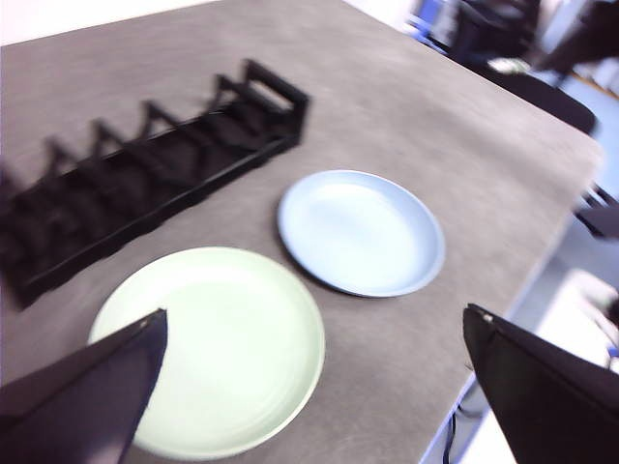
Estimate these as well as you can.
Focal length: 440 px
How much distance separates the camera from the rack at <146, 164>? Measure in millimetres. roughly 448mm
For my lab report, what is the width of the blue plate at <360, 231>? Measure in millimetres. roughly 210mm
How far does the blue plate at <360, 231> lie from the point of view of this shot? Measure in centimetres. roughly 55.0cm
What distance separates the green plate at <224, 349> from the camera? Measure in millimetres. roughly 409mm
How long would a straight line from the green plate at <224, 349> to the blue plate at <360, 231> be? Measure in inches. roughly 8.9in
